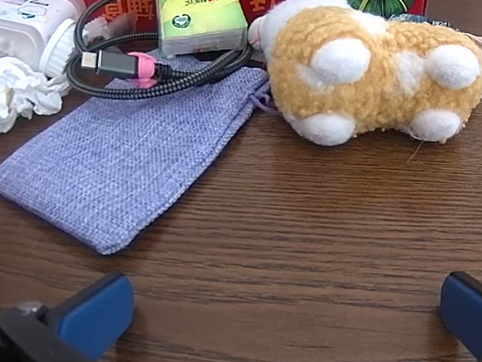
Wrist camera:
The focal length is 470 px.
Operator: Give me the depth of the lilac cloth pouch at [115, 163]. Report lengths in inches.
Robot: 8.0 in
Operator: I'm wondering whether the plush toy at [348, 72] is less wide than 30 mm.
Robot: no
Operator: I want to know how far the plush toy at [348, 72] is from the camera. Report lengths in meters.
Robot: 0.189 m
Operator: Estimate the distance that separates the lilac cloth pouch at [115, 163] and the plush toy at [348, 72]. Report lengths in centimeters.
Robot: 11.0 cm
